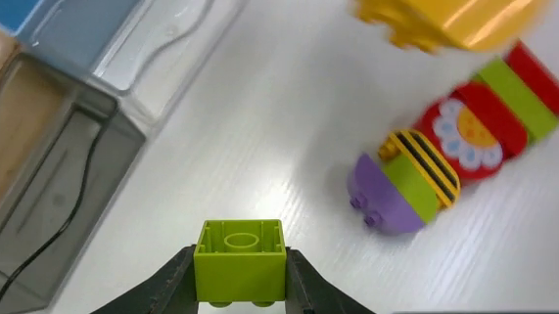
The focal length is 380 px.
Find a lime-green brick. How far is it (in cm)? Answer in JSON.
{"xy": [239, 253], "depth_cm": 13.0}
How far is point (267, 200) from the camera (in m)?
0.287
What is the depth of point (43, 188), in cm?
29.8
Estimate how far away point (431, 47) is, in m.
0.123
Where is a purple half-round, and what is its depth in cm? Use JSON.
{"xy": [387, 211], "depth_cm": 25.0}
